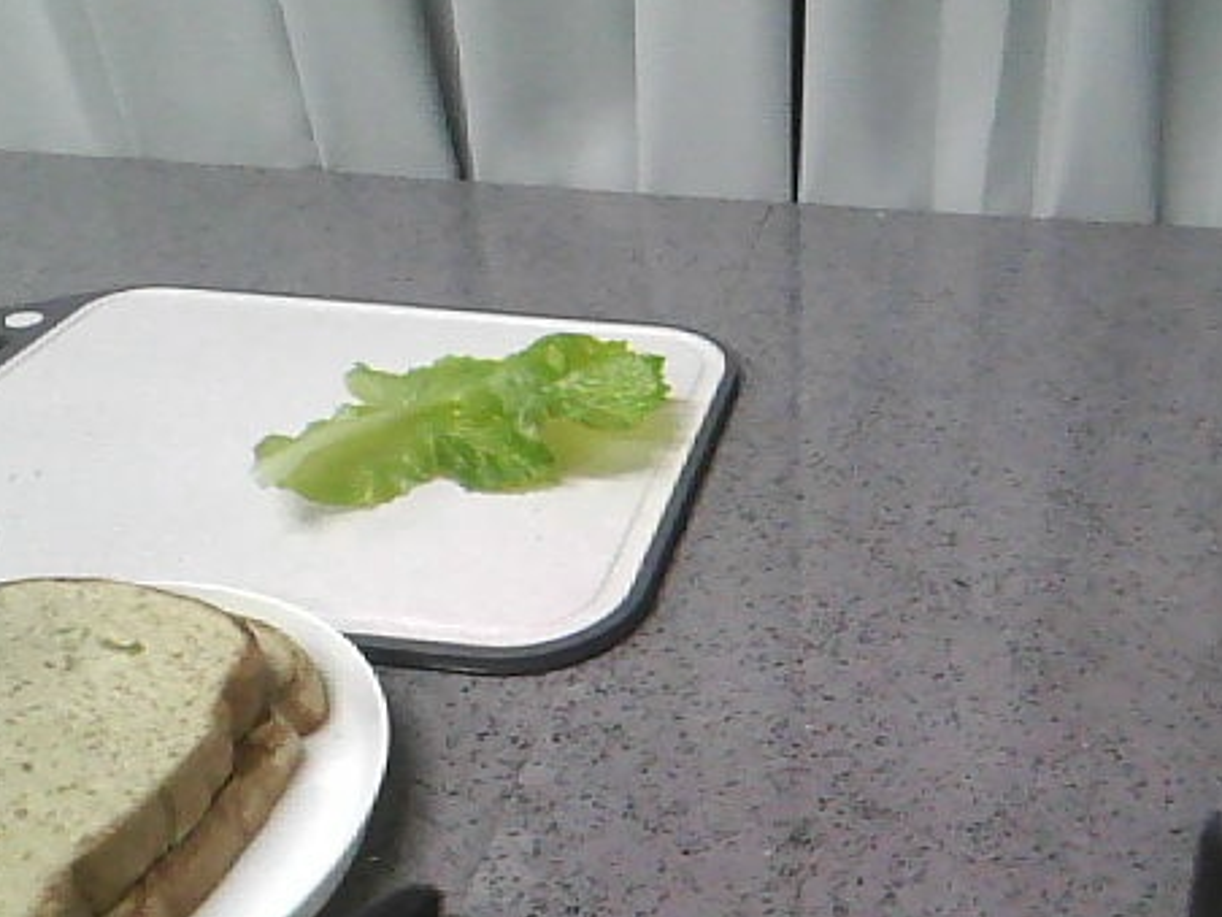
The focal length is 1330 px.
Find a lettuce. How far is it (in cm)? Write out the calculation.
Pixel: (485, 423)
Edge pixels: (255, 457), (666, 391)
Size in the image = √((666 - 255)² + (457 - 391)²) = 416 px
Physical size ≈ 15.0 cm
Depth = focal length · physical size / size in the image = 1330 · 15.0 / 416 = 48.0 cm
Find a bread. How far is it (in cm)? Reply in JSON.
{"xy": [117, 734], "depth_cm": 33.8}
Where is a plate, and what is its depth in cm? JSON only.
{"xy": [285, 875], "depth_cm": 34.0}
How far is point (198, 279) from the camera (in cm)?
66.1
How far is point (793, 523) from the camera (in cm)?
49.4
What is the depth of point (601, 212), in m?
0.74
